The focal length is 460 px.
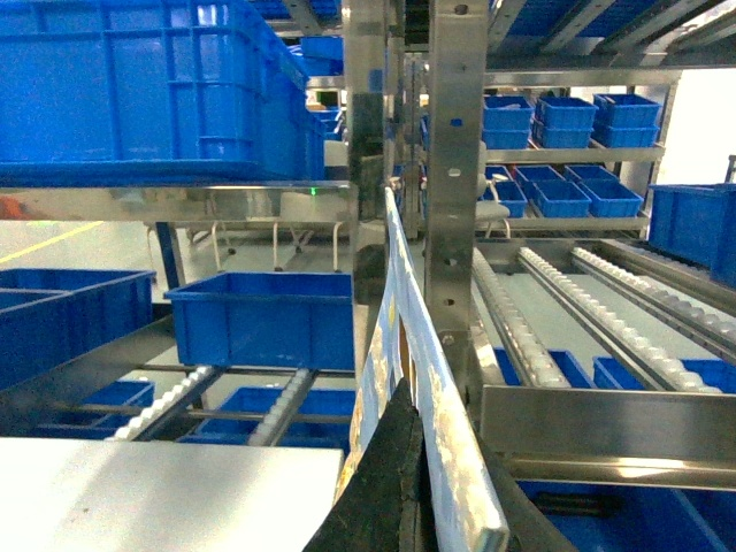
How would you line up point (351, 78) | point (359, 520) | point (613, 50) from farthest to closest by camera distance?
point (613, 50) > point (351, 78) > point (359, 520)

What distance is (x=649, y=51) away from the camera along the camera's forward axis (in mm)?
1080

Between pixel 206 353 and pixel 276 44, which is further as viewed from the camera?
pixel 206 353

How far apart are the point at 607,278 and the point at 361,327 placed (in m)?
0.710

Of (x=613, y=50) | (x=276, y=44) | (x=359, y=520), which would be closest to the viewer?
(x=359, y=520)

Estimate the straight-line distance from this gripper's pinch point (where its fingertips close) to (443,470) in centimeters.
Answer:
2.8

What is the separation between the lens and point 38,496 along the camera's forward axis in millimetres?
554

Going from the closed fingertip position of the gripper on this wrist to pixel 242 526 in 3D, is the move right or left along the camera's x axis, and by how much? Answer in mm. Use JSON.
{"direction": "left", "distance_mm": 157}

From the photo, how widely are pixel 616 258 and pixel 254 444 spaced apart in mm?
965

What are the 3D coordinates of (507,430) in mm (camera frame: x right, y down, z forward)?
(128, 144, 456)

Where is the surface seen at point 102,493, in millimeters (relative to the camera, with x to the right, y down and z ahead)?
(-331, 254, 556)

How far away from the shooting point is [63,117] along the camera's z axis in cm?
47.8

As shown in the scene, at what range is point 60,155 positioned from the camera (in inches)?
19.16

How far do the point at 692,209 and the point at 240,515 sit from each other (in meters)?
1.097

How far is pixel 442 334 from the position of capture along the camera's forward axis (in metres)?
0.556

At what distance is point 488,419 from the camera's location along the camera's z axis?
451 mm

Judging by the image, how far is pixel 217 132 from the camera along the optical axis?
0.470m

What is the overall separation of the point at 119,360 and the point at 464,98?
1.020m

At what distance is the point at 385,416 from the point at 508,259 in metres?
1.252

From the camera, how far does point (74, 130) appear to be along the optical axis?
1.574ft

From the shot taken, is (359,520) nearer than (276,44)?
Yes

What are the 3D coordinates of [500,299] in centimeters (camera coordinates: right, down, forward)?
(21.8, 2.7, 81.8)

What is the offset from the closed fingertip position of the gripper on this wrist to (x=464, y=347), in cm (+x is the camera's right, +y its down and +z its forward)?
(9.6, 5.4, 45.9)

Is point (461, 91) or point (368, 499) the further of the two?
point (461, 91)

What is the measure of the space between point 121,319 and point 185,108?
96.5 cm

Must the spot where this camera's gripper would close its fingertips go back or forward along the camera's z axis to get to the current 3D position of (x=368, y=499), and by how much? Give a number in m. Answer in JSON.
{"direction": "back", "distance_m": 0.035}

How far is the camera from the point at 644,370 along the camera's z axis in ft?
1.932
